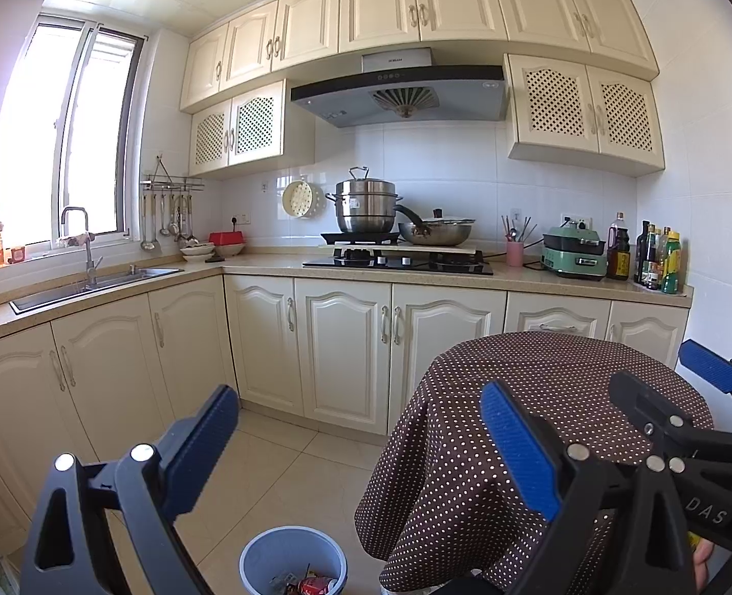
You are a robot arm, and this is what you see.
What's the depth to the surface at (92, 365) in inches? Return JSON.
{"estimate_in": 29.1}
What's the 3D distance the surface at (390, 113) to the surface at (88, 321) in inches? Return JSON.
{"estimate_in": 62.1}
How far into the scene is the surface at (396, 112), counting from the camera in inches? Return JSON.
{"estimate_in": 51.0}
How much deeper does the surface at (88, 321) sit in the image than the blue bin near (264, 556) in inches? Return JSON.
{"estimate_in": 6.5}
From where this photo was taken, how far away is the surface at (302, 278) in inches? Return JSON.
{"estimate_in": 48.5}
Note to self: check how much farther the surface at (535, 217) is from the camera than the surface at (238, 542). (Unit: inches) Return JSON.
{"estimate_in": 24.6}
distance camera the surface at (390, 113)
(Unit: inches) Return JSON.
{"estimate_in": 54.4}
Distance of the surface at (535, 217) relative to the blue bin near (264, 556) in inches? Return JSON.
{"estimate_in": 67.0}
